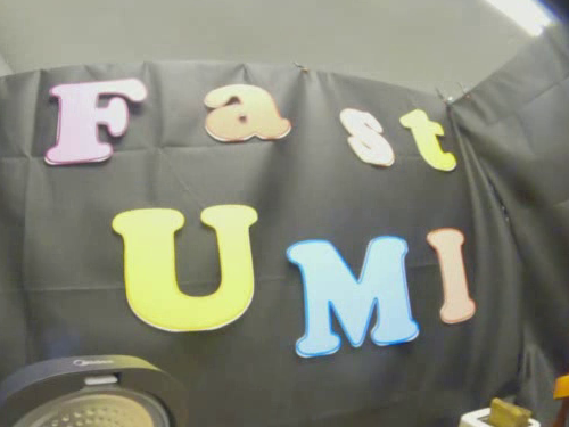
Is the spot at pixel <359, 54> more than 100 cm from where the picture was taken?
Yes
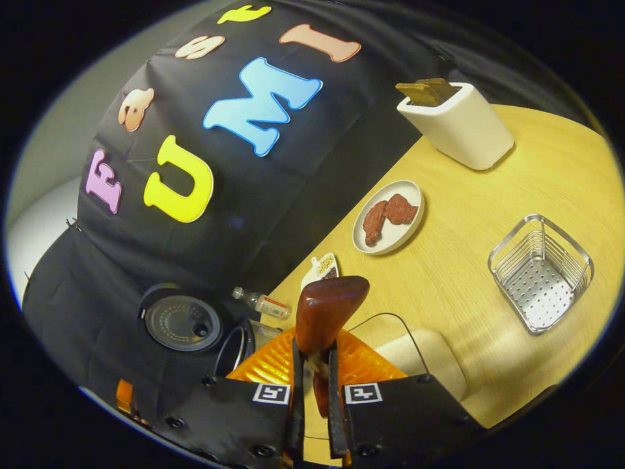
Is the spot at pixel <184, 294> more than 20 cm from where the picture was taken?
Yes
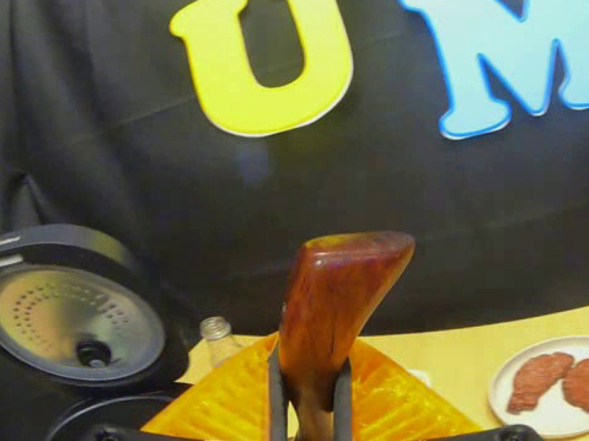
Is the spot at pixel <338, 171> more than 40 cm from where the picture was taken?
Yes
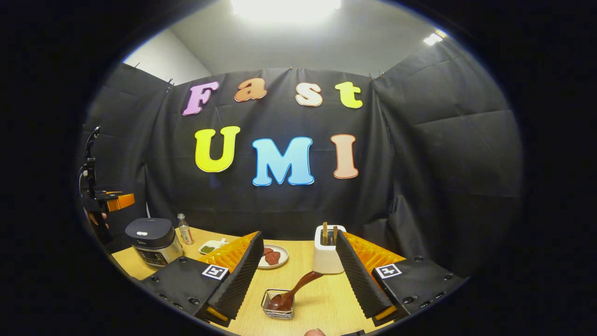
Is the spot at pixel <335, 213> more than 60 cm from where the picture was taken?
Yes
